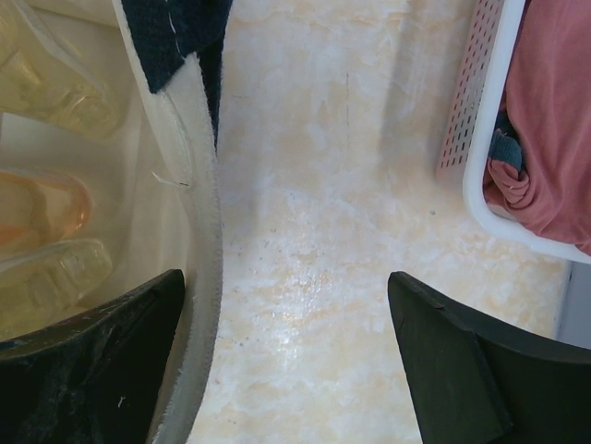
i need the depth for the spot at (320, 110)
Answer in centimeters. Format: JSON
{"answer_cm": 32.0}
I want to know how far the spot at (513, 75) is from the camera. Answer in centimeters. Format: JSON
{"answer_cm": 24.7}
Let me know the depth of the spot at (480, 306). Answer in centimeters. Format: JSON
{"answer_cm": 37.6}
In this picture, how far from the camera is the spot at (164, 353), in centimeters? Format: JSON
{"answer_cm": 12.6}
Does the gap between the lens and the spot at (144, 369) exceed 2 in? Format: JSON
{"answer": true}
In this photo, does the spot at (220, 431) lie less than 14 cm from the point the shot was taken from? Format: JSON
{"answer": false}
